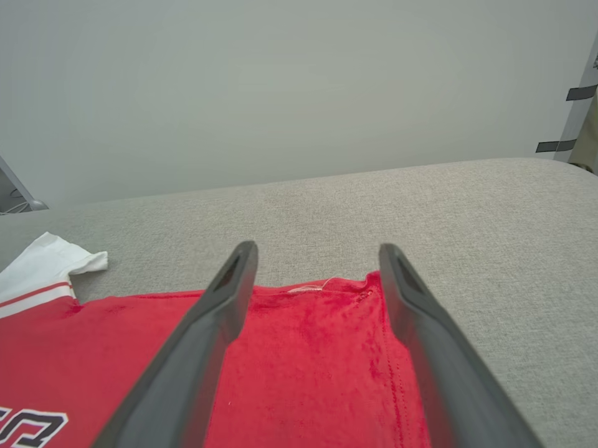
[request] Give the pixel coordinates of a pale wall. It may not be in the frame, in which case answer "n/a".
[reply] (221, 93)
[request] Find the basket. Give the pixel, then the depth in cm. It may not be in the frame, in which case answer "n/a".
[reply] n/a
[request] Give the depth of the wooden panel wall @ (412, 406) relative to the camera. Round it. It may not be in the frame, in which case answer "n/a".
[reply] n/a
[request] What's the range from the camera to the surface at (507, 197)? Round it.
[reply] 32 cm
